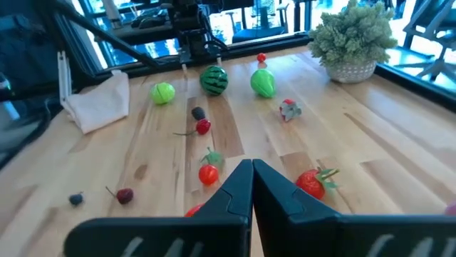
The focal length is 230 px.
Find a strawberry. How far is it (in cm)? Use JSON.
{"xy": [311, 182], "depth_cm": 24.7}
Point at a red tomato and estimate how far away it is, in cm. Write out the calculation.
Pixel: (208, 174)
Edge pixels: (208, 164), (208, 185)
Apparent size = 185 - 164 = 21 px
True size ≈ 2.6 cm
Distance from the camera = focal length * true size / apparent size = 230 * 2.6 / 21 = 28.5 cm
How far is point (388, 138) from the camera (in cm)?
31.8
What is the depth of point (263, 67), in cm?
61.5
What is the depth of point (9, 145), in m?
0.44
